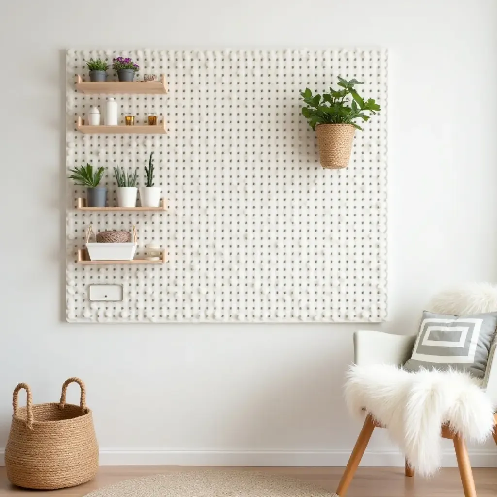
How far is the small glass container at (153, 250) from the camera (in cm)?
254.7
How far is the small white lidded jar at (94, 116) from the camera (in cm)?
251.0
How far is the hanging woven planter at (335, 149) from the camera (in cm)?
242.2
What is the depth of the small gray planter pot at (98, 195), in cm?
249.0
